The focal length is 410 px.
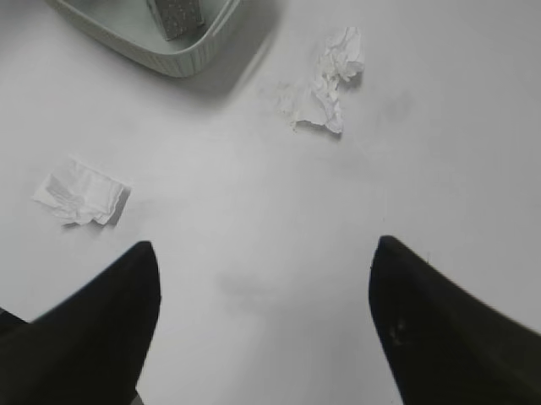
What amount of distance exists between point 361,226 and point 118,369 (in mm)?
312

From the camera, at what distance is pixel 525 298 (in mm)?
380

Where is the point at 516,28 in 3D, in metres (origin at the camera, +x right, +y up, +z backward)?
(0.234, 0.153, -0.401)

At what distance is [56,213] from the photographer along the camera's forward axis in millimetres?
359

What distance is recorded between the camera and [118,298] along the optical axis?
0.294 feet

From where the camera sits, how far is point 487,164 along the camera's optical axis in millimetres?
389

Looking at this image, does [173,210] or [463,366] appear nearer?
[463,366]

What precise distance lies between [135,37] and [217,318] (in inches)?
10.47

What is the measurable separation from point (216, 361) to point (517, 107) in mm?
363

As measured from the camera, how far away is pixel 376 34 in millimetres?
396

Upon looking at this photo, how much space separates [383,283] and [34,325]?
3.20 inches

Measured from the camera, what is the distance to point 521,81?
39.7 centimetres

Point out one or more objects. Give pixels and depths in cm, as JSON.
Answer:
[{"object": "basket", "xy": [182, 52], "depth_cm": 30.0}]

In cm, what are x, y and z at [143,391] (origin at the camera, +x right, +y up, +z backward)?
(-11.1, -17.7, -36.1)

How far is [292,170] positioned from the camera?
0.38m

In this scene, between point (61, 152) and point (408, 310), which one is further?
point (61, 152)

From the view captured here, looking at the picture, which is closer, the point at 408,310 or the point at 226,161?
the point at 408,310

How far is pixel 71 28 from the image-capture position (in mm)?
385
